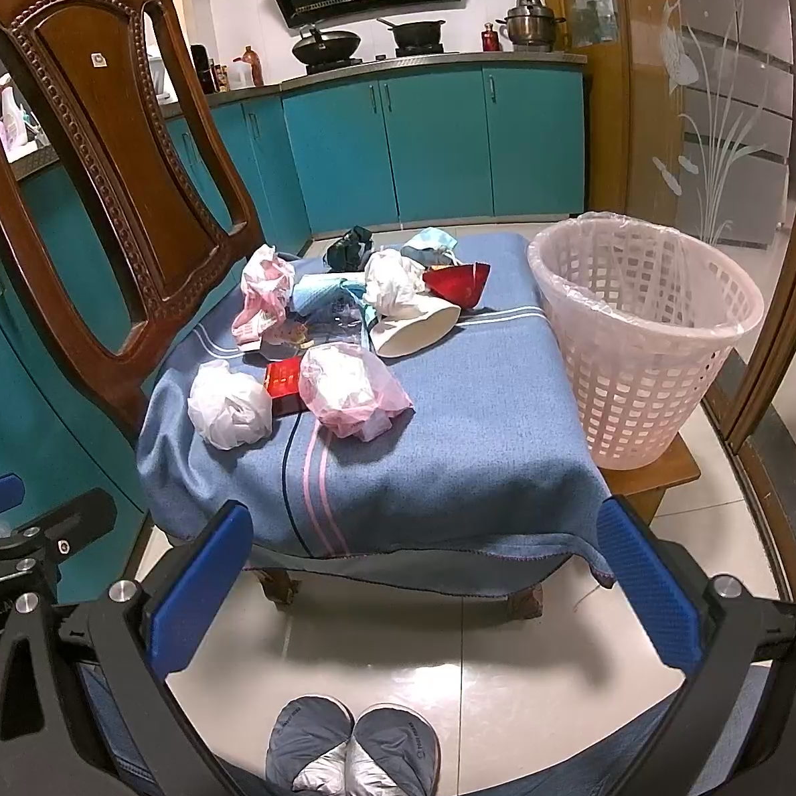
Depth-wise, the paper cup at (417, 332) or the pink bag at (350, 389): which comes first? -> pink bag
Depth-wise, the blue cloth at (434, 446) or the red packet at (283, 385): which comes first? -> blue cloth
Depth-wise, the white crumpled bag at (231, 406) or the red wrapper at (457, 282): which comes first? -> white crumpled bag
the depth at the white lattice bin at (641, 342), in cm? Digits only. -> 33.3
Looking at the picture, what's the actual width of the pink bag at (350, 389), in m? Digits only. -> 0.085
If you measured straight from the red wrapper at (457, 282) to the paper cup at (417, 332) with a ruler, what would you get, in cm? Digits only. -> 6.9
